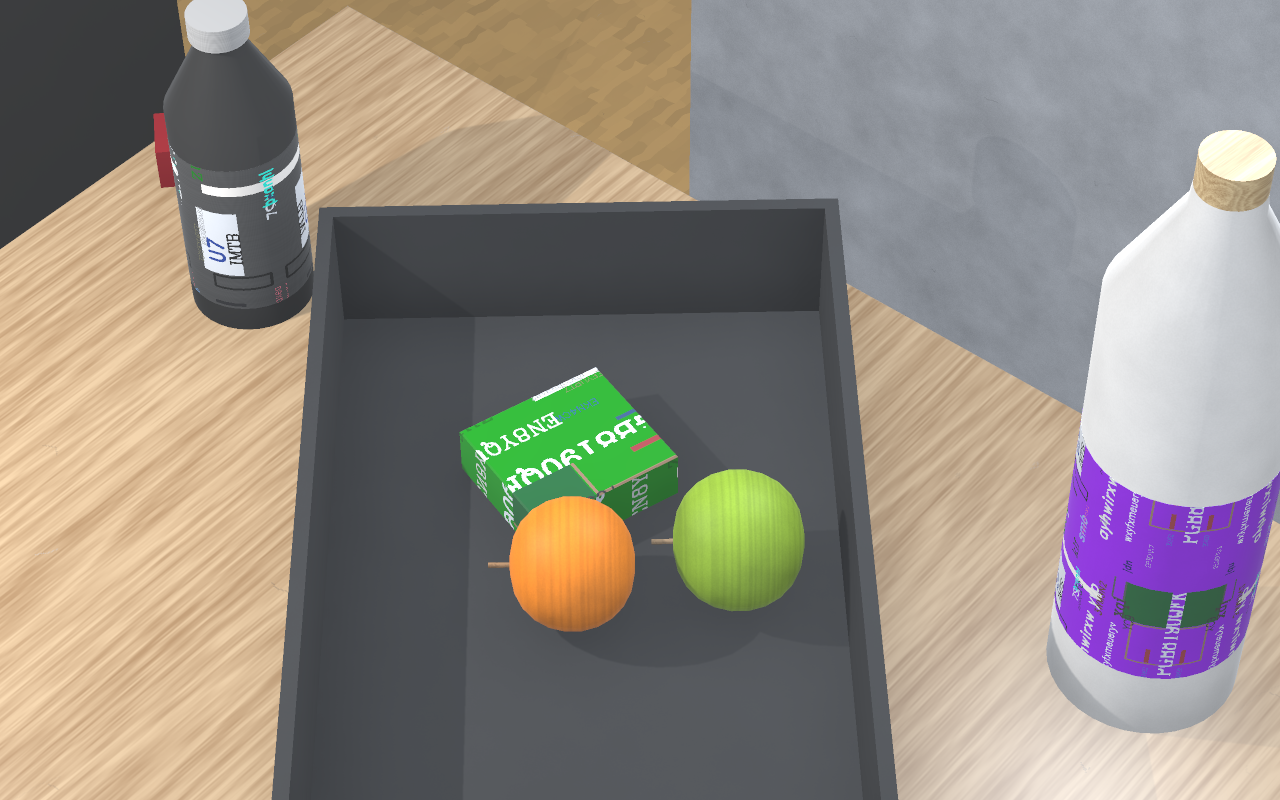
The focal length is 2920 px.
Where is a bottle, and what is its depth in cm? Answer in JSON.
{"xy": [1175, 455], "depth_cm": 119.6}
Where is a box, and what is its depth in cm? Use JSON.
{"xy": [570, 452], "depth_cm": 140.8}
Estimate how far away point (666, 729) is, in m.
1.327
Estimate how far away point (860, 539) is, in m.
1.311
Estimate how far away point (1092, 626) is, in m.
1.295
